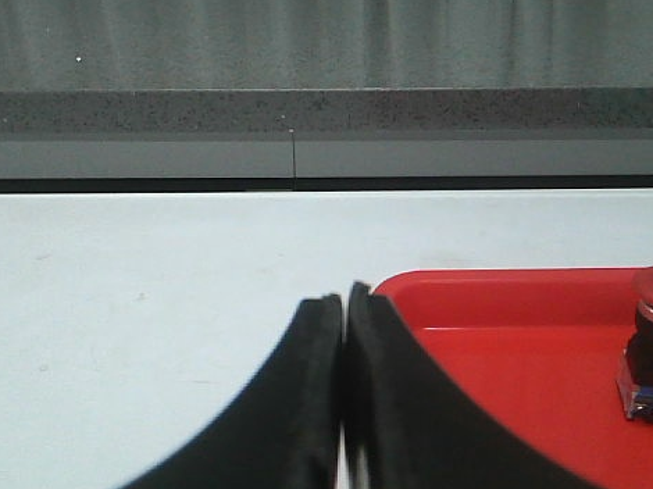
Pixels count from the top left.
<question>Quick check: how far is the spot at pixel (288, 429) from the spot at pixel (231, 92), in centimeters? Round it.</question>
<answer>It's about 54 centimeters.</answer>
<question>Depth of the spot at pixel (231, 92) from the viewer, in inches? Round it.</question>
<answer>Estimated at 23 inches.</answer>
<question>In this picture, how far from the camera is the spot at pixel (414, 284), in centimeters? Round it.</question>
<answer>About 43 centimeters from the camera.</answer>
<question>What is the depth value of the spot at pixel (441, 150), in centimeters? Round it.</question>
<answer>I'd estimate 62 centimeters.</answer>
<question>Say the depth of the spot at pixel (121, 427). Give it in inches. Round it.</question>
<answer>Somewhere near 15 inches.</answer>
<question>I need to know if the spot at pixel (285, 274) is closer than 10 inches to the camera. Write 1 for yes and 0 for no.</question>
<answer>0</answer>
